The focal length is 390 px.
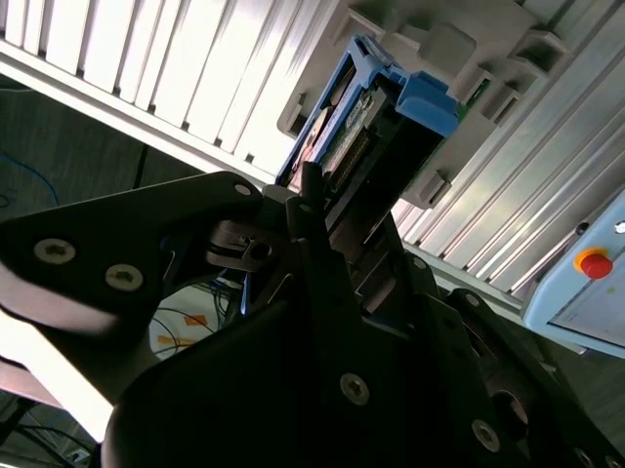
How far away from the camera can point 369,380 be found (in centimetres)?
7.1

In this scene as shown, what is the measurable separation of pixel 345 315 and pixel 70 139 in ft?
4.94

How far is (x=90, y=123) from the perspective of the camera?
1268mm

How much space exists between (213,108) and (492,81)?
0.936ft

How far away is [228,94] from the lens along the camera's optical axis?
1.352 feet

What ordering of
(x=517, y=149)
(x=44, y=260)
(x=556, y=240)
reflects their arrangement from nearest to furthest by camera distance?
(x=44, y=260)
(x=517, y=149)
(x=556, y=240)

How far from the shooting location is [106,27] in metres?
0.38

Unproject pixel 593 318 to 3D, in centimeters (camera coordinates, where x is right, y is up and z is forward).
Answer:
(37.6, -11.6, 51.0)

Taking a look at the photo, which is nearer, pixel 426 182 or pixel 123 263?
pixel 123 263

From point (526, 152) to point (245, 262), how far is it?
0.42 meters

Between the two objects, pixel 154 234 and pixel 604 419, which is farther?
pixel 604 419

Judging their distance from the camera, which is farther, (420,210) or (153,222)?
(420,210)

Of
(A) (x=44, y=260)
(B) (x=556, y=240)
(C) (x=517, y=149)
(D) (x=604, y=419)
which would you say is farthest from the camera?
(D) (x=604, y=419)

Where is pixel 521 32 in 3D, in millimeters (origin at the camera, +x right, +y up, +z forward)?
(199, 188, 361)

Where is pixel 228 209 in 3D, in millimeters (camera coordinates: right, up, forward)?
(-23, 6, 104)

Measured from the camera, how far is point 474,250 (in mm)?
500

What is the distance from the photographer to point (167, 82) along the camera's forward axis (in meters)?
0.41

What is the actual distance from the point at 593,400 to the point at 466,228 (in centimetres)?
210.9

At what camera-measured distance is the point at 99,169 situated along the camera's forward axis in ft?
4.43

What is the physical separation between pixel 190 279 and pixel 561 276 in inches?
19.39

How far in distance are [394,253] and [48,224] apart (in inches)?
3.85

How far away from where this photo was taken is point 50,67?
1.326 feet

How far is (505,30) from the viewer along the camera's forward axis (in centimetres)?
36.1
